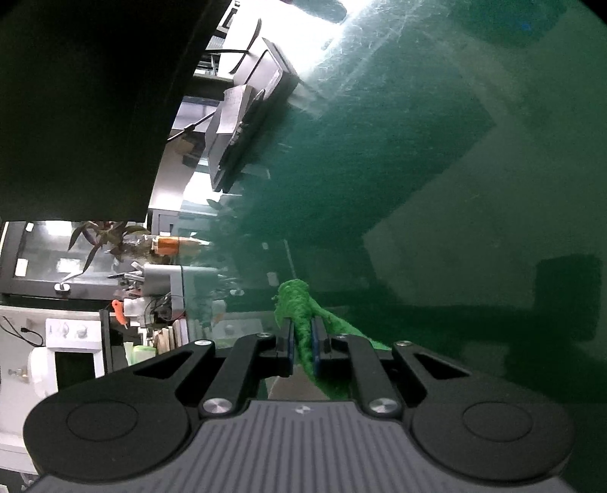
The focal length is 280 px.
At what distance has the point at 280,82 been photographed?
0.277 metres

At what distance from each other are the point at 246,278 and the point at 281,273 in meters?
0.075

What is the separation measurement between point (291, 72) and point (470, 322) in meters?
0.307

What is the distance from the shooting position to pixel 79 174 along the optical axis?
328 mm

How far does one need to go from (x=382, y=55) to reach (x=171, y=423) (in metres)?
0.246

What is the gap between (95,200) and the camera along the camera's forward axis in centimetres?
39.3

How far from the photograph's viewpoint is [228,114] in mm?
366

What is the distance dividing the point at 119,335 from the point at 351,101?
1370 millimetres

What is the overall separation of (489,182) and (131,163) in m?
0.451

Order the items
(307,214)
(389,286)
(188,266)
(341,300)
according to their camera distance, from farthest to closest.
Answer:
(188,266) > (307,214) > (341,300) > (389,286)

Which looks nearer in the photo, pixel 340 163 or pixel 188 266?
pixel 340 163

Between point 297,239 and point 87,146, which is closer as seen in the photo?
point 297,239

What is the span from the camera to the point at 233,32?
2.103 feet

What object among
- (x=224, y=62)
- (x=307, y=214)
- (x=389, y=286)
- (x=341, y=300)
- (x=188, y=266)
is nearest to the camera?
(x=389, y=286)

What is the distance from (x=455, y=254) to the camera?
13.5cm

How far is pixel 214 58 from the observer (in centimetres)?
194.8

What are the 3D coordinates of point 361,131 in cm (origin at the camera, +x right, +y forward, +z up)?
(4.4, 19.1, 9.4)

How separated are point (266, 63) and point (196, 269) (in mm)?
378

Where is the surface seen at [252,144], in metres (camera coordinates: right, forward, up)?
(-0.063, 0.336, 0.145)

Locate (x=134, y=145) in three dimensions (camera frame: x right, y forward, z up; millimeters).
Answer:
(-246, 336, 166)

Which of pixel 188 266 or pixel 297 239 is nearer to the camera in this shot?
pixel 297 239

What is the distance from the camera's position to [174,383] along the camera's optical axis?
0.061 metres

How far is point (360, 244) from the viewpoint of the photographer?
7.52 inches
